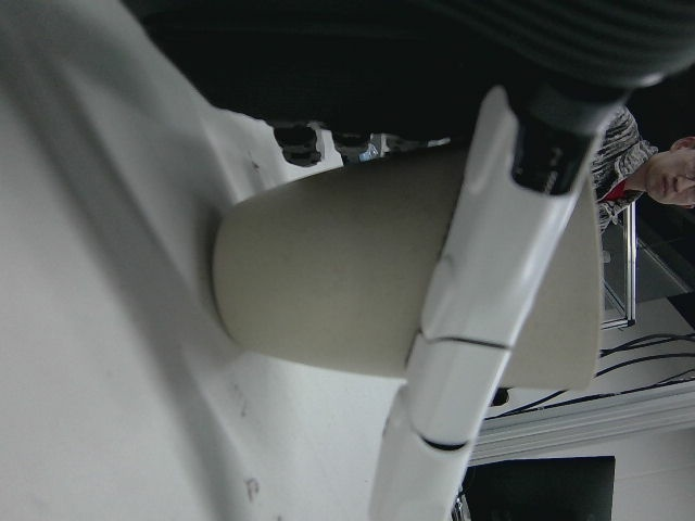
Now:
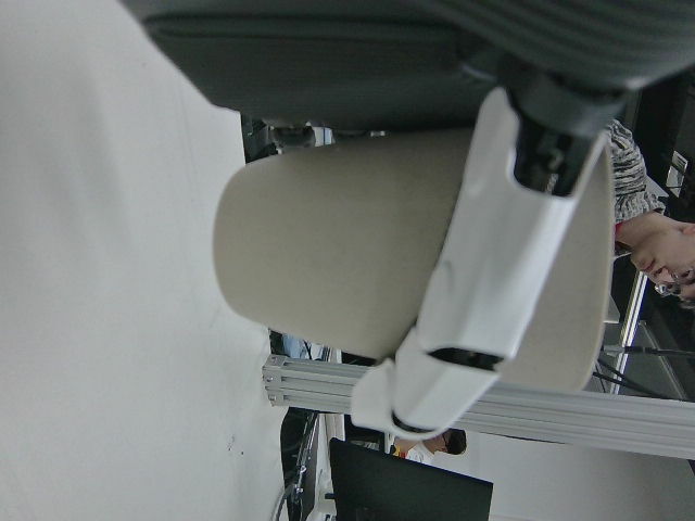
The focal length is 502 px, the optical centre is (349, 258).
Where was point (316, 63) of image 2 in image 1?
on the gripper
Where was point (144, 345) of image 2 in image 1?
out of view
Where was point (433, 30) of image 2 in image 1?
on the gripper
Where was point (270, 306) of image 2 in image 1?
moved
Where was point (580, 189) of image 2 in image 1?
on the gripper
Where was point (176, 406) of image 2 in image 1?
out of view
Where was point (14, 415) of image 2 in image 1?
out of view
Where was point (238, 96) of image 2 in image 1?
on the gripper
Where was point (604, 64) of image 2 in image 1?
on the gripper
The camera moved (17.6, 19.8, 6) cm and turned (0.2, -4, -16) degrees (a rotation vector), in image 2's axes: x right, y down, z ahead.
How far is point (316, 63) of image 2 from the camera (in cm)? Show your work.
Match in image 1: it moves with the camera, so can't triangulate
Depth by eye ≈ 8.2 cm
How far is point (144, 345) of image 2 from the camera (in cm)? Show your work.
Match in image 1: out of view, so can't triangulate
Depth by eye ≈ 40.2 cm
